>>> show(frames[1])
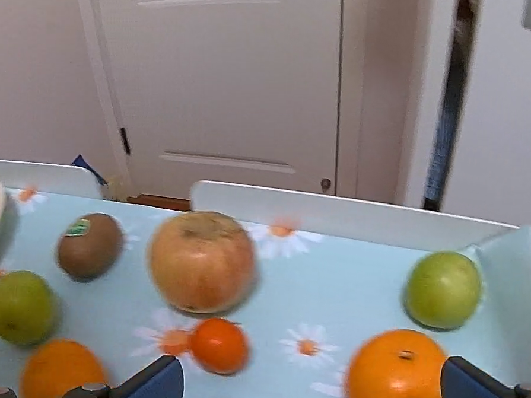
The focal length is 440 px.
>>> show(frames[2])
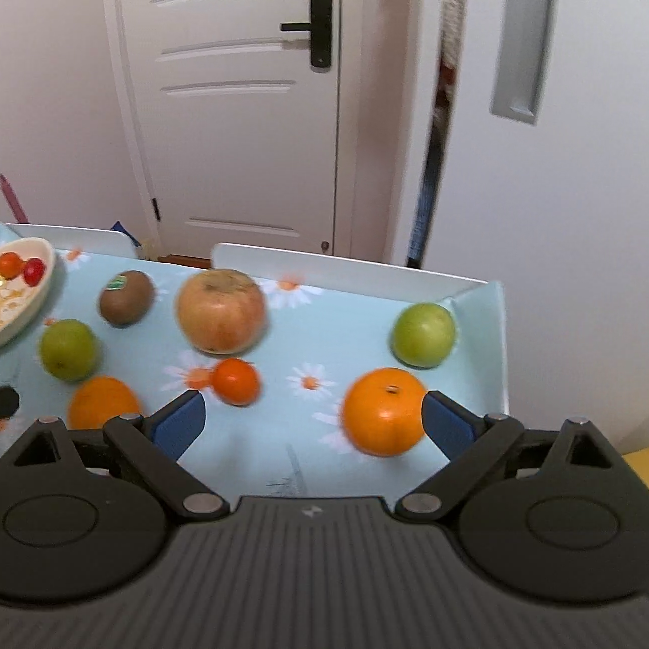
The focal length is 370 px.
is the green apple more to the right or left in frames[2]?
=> Right.
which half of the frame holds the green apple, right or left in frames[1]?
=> Right.
